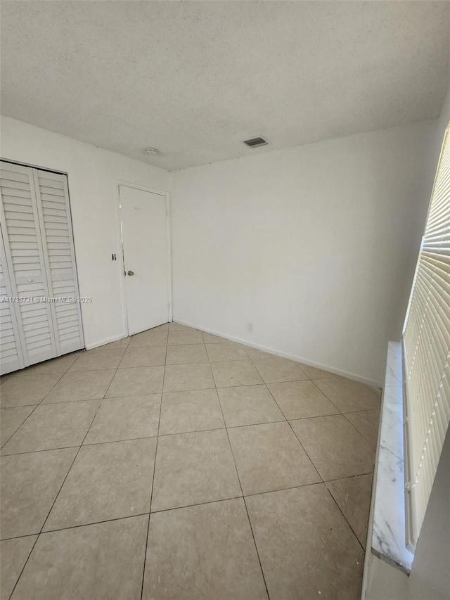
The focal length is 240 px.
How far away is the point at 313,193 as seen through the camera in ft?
7.79

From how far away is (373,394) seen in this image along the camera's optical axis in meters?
2.22

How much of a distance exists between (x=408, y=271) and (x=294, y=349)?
4.44ft

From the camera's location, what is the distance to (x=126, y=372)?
8.08 feet

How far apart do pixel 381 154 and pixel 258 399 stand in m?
2.36

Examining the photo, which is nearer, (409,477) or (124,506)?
(409,477)

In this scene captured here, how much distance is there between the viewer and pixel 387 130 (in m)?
1.96

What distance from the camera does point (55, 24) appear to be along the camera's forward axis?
1143mm

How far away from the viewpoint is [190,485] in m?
1.37

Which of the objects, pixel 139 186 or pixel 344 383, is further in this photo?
pixel 139 186

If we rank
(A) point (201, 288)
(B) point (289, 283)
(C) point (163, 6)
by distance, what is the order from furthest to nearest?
(A) point (201, 288), (B) point (289, 283), (C) point (163, 6)

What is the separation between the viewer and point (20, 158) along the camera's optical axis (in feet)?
6.98

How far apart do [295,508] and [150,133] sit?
9.99 ft

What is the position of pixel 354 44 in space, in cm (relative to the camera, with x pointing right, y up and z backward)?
(65, 128, -119)

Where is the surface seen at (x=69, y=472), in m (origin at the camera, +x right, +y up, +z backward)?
(-0.93, -1.03, -1.42)

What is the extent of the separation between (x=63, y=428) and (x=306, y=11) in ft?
9.07

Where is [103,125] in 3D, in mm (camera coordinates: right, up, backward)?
(-1086, 1553, -2115)

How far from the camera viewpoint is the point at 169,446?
1.62 m

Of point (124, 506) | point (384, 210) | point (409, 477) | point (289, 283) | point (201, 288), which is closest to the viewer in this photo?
point (409, 477)

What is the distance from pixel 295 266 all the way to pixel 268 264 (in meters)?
0.33

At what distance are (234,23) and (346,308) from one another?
2.21 m

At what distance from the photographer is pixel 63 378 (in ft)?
7.61

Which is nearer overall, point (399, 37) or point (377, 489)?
point (377, 489)
